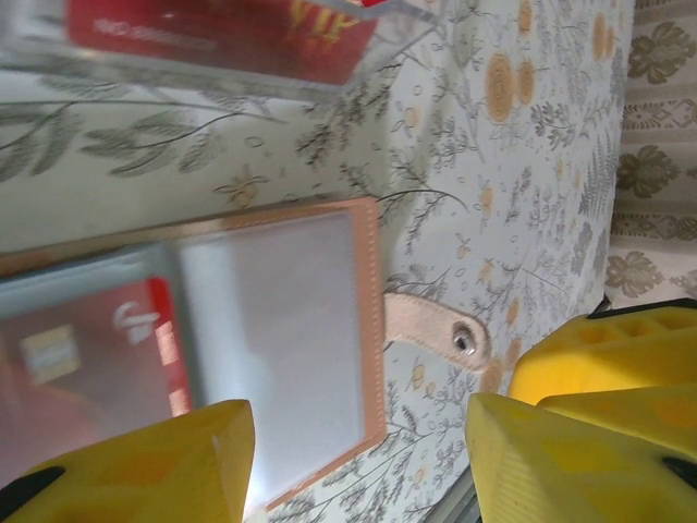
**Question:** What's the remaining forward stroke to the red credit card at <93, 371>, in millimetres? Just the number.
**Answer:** 6

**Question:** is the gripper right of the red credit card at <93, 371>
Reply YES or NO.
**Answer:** YES.

